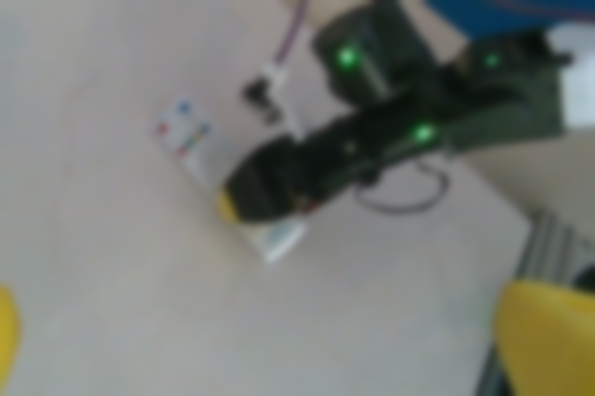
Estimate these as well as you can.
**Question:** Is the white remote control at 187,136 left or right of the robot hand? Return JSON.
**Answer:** {"answer": "left"}

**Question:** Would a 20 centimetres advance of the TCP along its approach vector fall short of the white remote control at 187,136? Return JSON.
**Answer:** {"answer": true}

